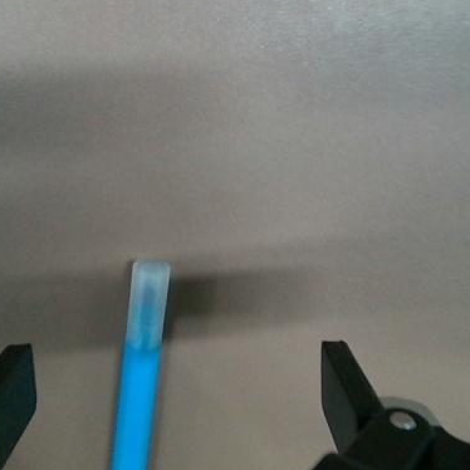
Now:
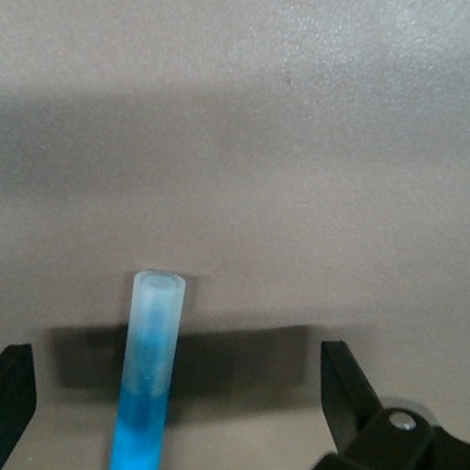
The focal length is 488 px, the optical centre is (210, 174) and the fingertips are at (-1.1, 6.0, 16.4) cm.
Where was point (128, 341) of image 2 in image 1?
[130, 309]
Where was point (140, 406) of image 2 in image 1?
[139, 356]
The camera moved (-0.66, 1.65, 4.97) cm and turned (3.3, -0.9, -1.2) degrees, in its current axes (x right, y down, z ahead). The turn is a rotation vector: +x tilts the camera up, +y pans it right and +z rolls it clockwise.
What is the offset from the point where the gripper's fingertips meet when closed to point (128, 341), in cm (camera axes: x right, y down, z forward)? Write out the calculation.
In image 1: (130, 309)
Lens distortion: small
With the camera's turn undone = (130, 309) rotated by (-3.3, 0.9, 1.2) degrees = (133, 338)
Shift in x = 133 − 128 = 5 px, too small to triangulate
Depth by eye ≈ 14.6 cm
Right of the camera = (x − centre x) × depth ÷ focal length = (128 − 210) × 14.6 ÷ 488 = -2.5 cm
Down from the camera = (y − centre y) × depth ÷ focal length = (341 − 174) × 14.6 ÷ 488 = 5.0 cm
Offset = (right, down, depth) − fingertips = (-2.5, 5.0, 14.6) − (-1.1, 6.0, 16.4) = (-1.4, -1.0, -1.8) cm
Is that point where the fingertips would close? maybe
